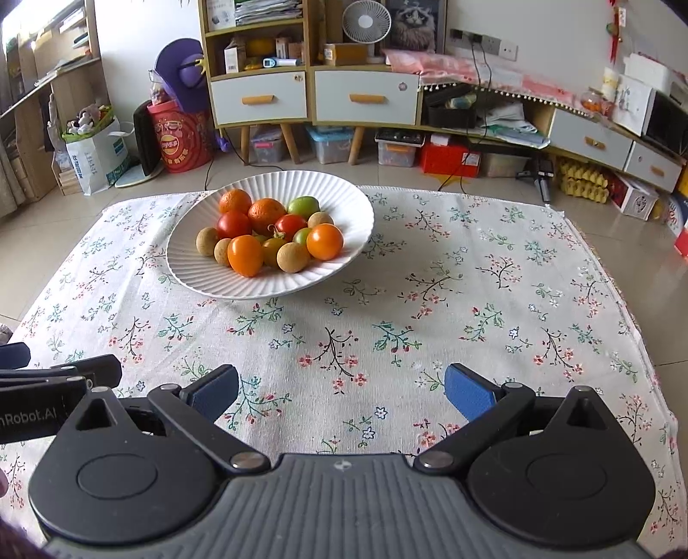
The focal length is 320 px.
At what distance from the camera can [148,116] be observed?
40.93 inches

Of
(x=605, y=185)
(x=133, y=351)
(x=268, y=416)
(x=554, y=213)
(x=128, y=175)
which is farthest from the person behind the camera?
(x=128, y=175)

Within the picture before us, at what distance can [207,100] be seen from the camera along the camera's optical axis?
1.065 m

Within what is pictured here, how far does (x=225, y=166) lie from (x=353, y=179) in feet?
1.854

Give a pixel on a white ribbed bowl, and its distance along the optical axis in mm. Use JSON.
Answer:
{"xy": [344, 201], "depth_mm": 335}

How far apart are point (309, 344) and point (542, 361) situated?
7.99 inches

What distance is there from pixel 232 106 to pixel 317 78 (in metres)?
0.337

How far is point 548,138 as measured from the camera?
0.938m

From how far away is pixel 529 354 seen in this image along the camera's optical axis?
243 millimetres

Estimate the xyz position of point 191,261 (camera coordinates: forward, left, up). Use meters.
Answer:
(0.287, 0.146, 0.030)

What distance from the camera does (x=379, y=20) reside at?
0.831 metres

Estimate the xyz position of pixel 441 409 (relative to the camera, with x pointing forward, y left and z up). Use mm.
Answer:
(217, -74, -86)

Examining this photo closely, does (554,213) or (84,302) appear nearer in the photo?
(84,302)

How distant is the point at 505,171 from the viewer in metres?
1.139

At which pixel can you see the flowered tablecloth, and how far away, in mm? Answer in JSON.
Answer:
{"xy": [473, 280], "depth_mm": 308}

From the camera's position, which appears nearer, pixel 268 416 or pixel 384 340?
pixel 268 416

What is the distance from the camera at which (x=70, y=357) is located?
0.788 feet

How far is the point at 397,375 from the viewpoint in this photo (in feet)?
0.787

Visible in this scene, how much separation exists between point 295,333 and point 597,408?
0.228 m
